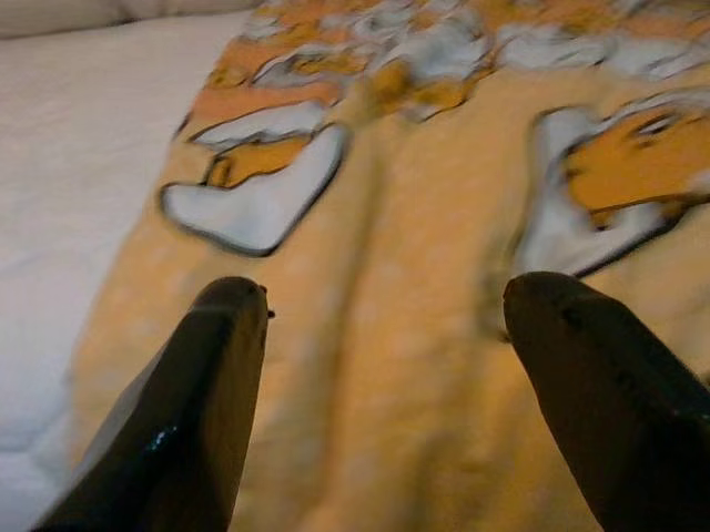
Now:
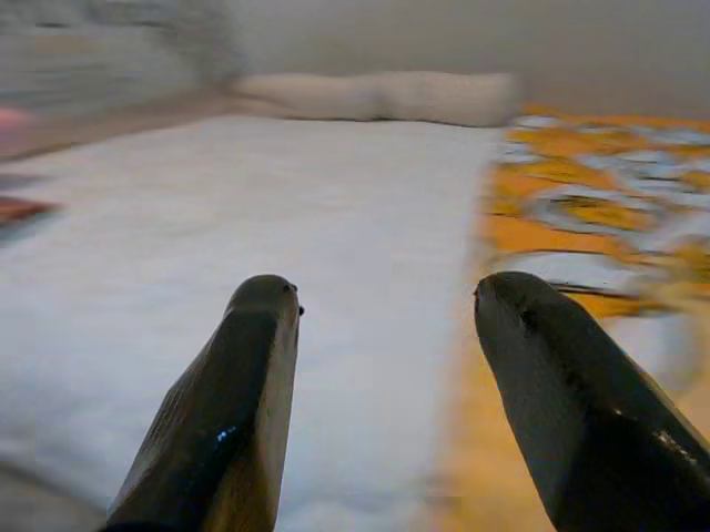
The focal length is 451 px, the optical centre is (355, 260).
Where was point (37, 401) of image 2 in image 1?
out of view
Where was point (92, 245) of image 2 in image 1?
out of view
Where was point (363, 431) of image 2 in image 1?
[87, 311]
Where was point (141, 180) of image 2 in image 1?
out of view
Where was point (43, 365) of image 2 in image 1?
out of view
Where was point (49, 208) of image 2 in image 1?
out of view
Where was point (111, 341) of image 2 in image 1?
out of view
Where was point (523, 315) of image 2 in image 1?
on the gripper
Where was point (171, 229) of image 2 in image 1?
out of view
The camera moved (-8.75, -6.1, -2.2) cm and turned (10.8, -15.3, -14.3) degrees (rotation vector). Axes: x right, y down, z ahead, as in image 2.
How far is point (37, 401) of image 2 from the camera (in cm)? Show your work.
In image 1: out of view, so can't triangulate
Estimated depth ≈ 32.8 cm
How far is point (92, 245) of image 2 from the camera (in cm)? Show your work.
In image 1: out of view, so can't triangulate
Estimated depth ≈ 52.5 cm
